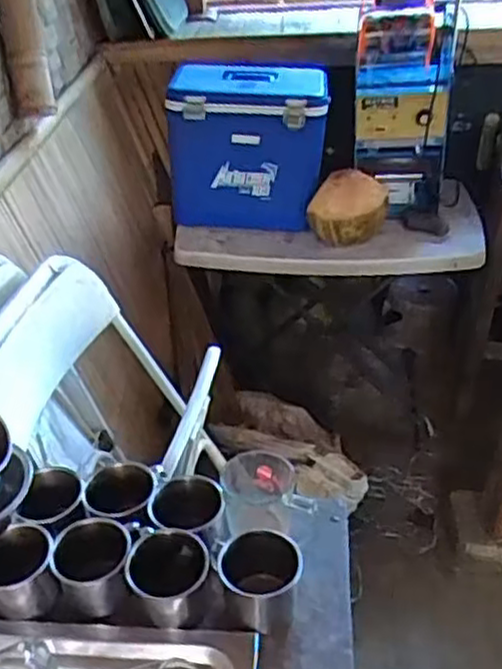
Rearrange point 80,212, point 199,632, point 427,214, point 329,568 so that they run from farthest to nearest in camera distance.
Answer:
point 427,214, point 80,212, point 329,568, point 199,632

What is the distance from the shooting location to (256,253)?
176.1cm

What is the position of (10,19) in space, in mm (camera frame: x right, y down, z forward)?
(-464, -607, 1391)

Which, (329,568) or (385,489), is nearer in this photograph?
(329,568)

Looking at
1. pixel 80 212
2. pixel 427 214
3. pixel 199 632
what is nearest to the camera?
pixel 199 632

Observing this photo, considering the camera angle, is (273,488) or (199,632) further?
(273,488)

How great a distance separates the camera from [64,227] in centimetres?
153.7

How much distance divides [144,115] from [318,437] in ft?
3.304

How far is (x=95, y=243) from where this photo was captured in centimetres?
168.2

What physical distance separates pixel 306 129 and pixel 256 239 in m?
0.279

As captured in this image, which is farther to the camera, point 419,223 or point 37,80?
point 419,223

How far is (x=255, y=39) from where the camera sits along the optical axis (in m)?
1.933

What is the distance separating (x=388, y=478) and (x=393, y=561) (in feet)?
0.874

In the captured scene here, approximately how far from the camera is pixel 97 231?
1.702 m

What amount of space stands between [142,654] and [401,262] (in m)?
1.251

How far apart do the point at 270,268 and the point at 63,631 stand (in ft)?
3.959

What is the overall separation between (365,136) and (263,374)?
0.833m

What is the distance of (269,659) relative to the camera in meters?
0.611

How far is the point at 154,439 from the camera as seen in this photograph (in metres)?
1.622

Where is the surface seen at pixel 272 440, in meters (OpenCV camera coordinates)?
(0.051, 0.256, 1.726)

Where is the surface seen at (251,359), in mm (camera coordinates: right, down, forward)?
(0, 80, 2237)

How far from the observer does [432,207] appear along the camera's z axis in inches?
70.69

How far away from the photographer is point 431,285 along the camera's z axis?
2.299m
